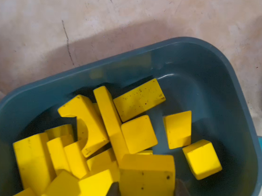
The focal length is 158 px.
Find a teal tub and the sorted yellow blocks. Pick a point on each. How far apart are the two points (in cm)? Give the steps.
Teal tub: pixel (199, 76), depth ≈ 19.9 cm
Sorted yellow blocks: pixel (139, 133), depth ≈ 15.1 cm
Difference across the image ≈ 9.4 cm
Depth difference = 19.9 - 15.1 = 4.8 cm
Straight-line distance = sqrt(difference across the image^2 + depth difference^2) = sqrt(9.4^2 + 4.8^2) = 10.6 cm
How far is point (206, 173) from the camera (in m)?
0.174
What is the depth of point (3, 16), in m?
0.233
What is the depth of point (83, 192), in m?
0.137
